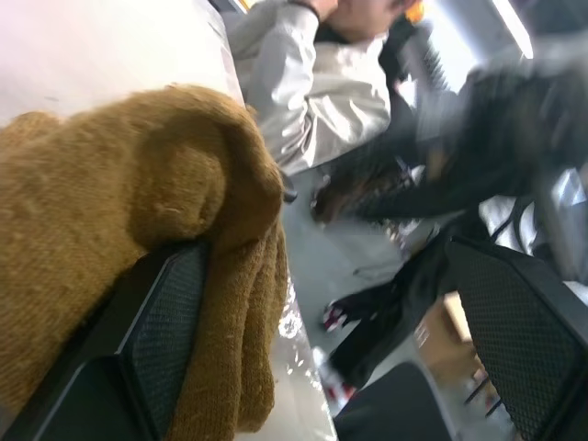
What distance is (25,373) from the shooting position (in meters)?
0.06

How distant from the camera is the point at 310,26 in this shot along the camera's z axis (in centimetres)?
65.5

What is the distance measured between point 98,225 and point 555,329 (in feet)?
0.27

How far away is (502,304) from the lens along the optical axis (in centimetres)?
7.4

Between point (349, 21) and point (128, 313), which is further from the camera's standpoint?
point (349, 21)

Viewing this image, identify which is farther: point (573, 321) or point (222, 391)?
point (222, 391)

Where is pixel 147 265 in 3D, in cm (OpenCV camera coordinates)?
(-3.0, 0.9, 7.4)

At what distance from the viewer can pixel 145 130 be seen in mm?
71

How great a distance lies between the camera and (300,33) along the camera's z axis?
641 mm

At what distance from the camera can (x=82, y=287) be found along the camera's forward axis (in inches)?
2.44

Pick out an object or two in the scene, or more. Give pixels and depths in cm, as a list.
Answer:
- pale jacket (311, 84): 71.8 cm

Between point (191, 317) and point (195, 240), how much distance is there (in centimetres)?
1.8

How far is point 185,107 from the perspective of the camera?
0.240 feet

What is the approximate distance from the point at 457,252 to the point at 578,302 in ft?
0.12

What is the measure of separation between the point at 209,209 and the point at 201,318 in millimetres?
27

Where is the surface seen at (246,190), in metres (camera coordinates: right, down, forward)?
(-0.012, -0.008, 0.092)

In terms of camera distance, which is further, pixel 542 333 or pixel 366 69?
pixel 366 69

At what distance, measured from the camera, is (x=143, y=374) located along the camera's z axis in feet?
0.20
